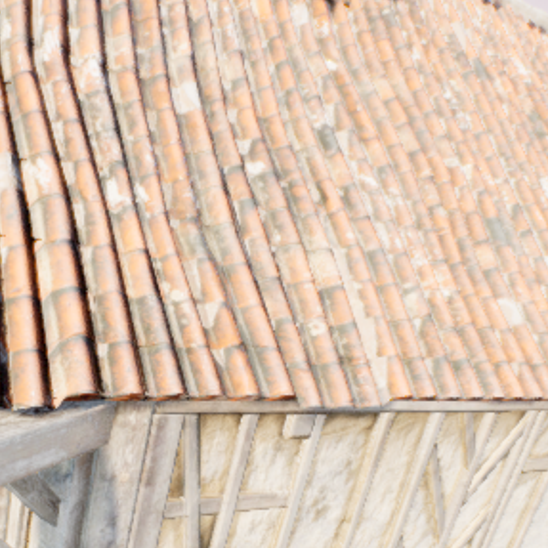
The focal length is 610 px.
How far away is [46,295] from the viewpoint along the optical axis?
2292mm

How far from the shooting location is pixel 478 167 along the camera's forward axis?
5.05 metres

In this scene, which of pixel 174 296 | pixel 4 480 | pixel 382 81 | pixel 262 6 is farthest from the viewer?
pixel 382 81

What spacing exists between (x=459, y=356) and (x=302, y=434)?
1103 millimetres

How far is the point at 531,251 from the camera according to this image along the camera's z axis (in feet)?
15.8

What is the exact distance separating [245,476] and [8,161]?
1763 mm

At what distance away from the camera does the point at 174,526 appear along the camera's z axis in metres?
2.67

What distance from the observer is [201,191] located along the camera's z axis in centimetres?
313

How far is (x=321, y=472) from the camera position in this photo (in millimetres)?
3162

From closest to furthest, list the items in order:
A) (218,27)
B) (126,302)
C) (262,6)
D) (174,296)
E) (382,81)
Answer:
(126,302) < (174,296) < (218,27) < (262,6) < (382,81)

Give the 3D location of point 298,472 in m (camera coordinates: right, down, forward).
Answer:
(0.12, 1.01, 3.02)

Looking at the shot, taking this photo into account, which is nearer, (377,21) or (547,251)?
(547,251)

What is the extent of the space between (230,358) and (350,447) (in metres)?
1.03

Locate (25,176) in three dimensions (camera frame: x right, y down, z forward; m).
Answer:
(-1.05, -0.40, 2.57)

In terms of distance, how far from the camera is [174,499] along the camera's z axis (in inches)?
103

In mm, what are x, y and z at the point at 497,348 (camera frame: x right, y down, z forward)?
(1259, 474, 3821)

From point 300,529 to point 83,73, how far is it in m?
2.57

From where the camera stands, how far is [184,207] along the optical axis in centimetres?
294

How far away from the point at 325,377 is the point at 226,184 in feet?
3.66

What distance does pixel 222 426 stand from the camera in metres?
2.70

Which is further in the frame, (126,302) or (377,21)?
(377,21)

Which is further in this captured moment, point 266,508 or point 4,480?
point 266,508

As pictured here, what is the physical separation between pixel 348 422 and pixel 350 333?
462 millimetres
